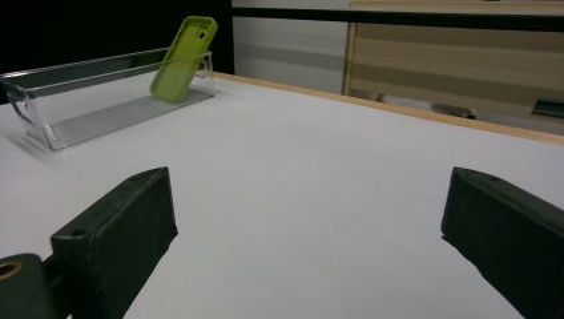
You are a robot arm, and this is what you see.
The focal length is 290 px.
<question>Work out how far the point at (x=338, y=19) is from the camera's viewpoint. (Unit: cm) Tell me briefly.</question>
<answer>The distance from the camera to the point at (x=338, y=19) is 112.7 cm.</answer>
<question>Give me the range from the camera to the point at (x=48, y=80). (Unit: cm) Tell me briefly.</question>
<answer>From the viewpoint of this photo, the point at (x=48, y=80) is 36.9 cm away.</answer>
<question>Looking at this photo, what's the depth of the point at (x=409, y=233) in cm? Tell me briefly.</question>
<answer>Looking through the camera, the point at (x=409, y=233) is about 21.9 cm away.</answer>
